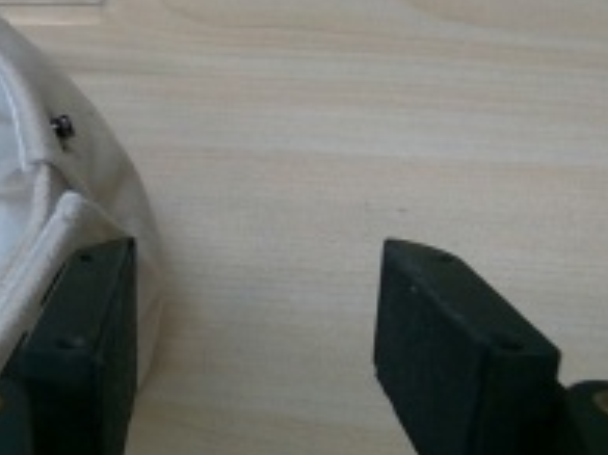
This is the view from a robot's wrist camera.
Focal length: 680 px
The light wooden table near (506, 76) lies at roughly 22.1cm from the camera.
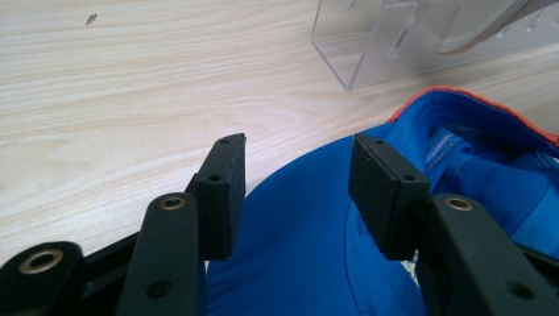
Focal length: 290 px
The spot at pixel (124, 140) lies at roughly 17.5cm from the camera.
